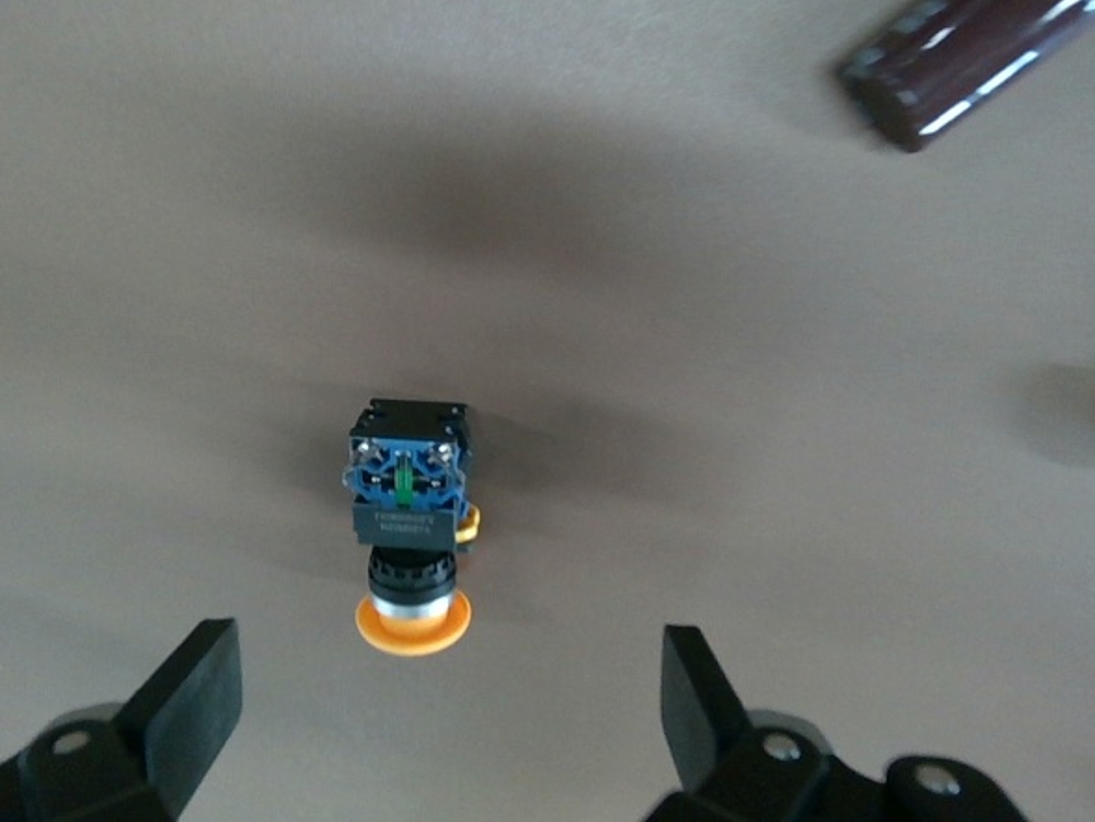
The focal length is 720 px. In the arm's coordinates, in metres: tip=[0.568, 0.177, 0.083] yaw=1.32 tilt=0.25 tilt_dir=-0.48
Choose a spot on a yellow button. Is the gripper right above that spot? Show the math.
Yellow button: at (408, 514)
Going straight down, the gripper lands at: (484, 465)
Error right in the image ≈ -0.021 m
Error up in the image ≈ -0.002 m
Image right, in the arm's axes = (cos(yaw), sin(yaw)) = (cos(1.32), sin(1.32)) = (0.248, 0.969)
Image up, in the arm's axes = (-sin(yaw), cos(yaw)) = (-0.969, 0.248)
Move = error right × image right + error up × image up = -0.021 × (0.248, 0.969) + (-0.002) × (-0.969, 0.248) = (-0.003, -0.021) m
Target = tip + move = (0.568, 0.177) + (-0.003, -0.021) = (0.565, 0.156) m
Distance to move = √((-0.003)² + (-0.021)²) = 0.021 m
Lined up (within 0.02 m)? 0.021 ≥ 0.02, so no
